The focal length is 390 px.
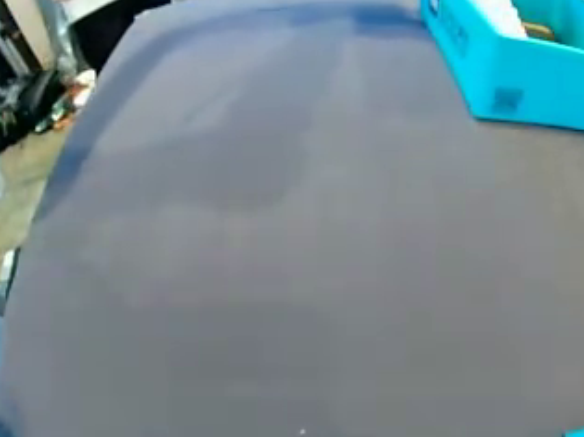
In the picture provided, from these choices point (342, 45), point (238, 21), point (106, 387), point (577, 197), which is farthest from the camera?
point (238, 21)

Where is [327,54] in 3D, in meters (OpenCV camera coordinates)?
(0.054, -0.278, 0.613)

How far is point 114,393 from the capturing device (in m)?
0.334

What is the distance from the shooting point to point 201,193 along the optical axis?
46.4cm

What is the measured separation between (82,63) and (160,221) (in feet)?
7.733

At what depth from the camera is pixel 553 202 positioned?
0.398 m

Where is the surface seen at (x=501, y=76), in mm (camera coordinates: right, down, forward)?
(256, -197, 427)

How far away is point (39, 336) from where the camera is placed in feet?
1.266

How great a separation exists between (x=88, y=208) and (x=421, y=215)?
0.424 metres

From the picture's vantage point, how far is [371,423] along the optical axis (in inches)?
11.42

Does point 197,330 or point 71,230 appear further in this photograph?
point 71,230

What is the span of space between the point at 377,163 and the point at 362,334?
0.210 metres

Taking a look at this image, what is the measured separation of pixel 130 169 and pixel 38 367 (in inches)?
11.32

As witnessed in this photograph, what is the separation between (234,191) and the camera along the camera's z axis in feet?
1.501

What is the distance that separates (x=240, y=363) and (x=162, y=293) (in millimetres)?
119

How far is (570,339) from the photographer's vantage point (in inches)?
11.91

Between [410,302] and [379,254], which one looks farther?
[379,254]

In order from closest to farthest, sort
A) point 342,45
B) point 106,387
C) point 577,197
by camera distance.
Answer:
point 106,387 → point 577,197 → point 342,45

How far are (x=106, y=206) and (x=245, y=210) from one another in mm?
199

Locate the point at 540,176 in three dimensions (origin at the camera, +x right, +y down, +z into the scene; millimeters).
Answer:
(307, -71, 423)

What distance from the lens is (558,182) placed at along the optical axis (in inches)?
16.36

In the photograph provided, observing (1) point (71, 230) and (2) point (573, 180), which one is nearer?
(2) point (573, 180)

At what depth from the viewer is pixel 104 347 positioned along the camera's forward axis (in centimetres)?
36.5
